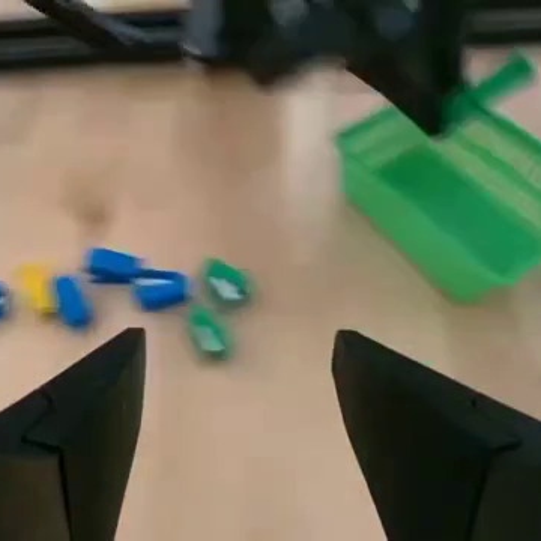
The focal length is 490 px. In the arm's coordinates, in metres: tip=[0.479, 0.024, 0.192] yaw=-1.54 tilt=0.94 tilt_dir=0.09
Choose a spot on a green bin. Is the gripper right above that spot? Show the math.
Green bin: at (480, 202)
Spot straight below the gripper: (250, 497)
Offset right in the image ~ 0.187 m
Offset up in the image ~ 0.204 m
Image right, in the arm's axes = (cos(yaw), sin(yaw)) = (cos(-1.54), sin(-1.54)) = (0.031, -1.000)
Image up, in the arm's axes = (-sin(yaw), cos(yaw)) = (1.000, 0.031)
Move = offset right * image right + offset up * image up = 0.187 * (0.031, -1.000) + 0.204 * (1.000, 0.031) = (0.210, -0.181) m
New position = tip + move = (0.479, 0.024) + (0.210, -0.181) = (0.689, -0.157) m
Length of the move = sqrt(0.210**2 + (-0.181)**2) = 0.277 m
Lined up (within 0.02 m)? 0.277 >= 0.02, so no
